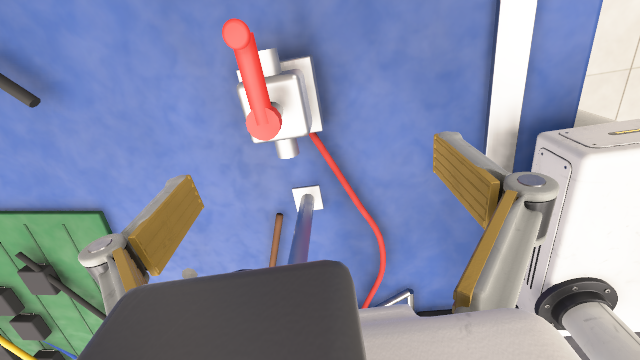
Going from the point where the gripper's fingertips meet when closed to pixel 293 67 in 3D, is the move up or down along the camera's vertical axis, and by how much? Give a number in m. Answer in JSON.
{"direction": "up", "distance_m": 0.126}

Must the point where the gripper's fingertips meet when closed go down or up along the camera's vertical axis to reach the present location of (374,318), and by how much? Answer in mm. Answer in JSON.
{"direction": "down", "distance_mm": 32}

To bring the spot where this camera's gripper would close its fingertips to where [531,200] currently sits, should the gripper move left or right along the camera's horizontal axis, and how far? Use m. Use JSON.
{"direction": "right", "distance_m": 0.080}

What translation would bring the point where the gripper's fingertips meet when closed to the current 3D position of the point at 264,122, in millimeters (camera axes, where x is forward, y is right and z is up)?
(87, -46, 48)

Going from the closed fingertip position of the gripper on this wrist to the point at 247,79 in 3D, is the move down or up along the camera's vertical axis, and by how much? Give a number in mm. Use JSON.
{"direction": "up", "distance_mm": 81}

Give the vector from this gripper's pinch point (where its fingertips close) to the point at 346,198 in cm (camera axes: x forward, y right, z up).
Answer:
(27.5, 4.7, -3.4)

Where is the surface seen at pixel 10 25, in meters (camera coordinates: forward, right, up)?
(0.356, -0.389, 0.194)

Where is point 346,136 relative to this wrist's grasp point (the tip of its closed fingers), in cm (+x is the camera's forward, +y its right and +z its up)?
(22.9, 4.2, 5.7)

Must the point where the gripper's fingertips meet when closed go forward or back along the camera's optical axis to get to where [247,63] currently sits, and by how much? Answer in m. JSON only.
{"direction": "forward", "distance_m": 0.064}

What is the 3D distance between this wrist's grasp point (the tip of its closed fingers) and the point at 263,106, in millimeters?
111

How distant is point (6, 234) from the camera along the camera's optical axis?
50.1 cm

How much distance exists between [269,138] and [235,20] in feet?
0.324

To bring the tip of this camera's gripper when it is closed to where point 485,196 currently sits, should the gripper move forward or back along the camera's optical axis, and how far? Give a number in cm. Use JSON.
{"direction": "back", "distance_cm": 5.7}

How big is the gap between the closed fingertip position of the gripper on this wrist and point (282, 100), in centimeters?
15.2

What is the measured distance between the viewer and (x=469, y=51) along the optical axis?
0.345 m

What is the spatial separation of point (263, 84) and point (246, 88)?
0.015 metres

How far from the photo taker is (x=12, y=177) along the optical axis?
460 mm

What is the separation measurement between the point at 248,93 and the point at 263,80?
0.057 feet

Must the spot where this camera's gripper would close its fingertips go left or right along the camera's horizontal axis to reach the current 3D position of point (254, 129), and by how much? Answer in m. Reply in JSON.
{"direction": "left", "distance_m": 0.056}

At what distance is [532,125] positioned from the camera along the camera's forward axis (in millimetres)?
382
